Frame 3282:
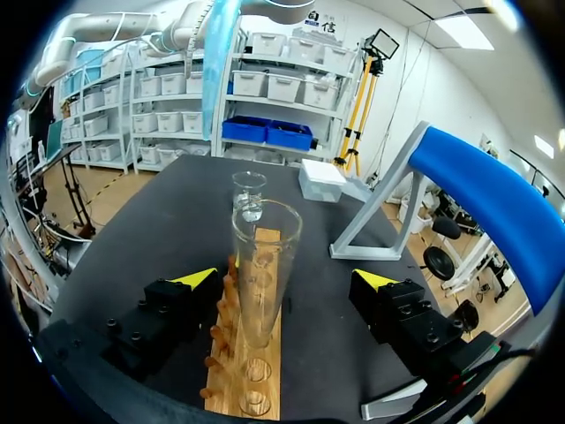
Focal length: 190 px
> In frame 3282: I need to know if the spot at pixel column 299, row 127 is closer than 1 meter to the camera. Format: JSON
{"result": false}
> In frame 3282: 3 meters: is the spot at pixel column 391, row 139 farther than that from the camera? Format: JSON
{"result": false}
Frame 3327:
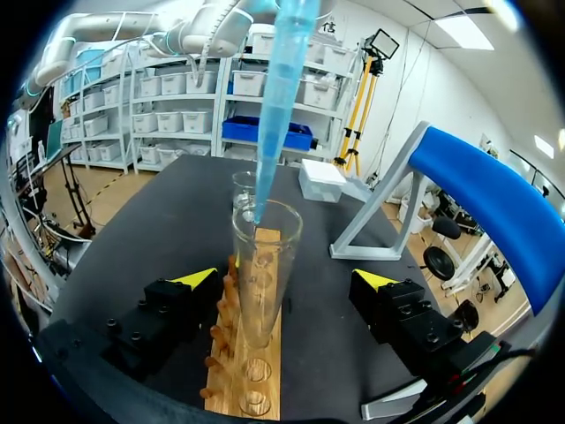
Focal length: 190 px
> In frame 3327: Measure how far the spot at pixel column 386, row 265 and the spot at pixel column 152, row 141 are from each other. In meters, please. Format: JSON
{"result_m": 2.69}
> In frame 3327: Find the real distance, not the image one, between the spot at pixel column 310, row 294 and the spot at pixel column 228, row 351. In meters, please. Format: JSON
{"result_m": 0.15}
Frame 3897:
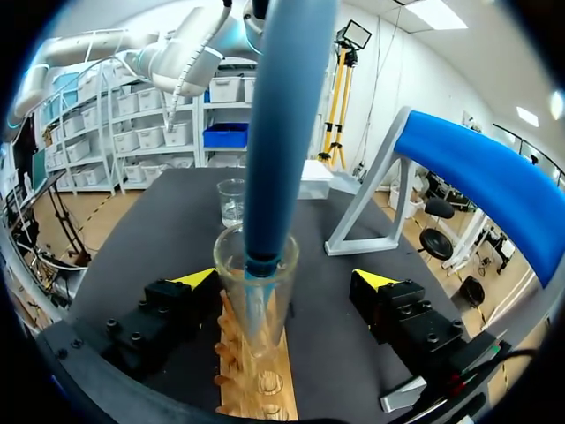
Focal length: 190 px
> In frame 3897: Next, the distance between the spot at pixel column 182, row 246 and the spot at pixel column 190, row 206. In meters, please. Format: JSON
{"result_m": 0.13}
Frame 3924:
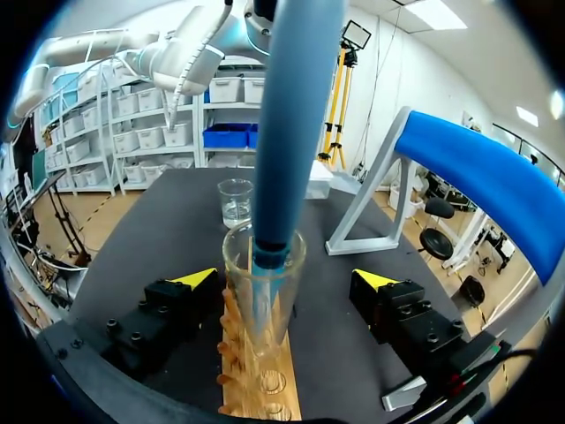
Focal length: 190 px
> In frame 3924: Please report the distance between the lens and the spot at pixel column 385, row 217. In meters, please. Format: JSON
{"result_m": 0.45}
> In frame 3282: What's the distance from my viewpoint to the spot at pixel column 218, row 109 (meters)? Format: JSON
{"result_m": 1.50}
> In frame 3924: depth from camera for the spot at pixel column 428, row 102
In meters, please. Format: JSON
{"result_m": 2.00}
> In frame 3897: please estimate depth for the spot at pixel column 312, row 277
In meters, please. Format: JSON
{"result_m": 0.28}
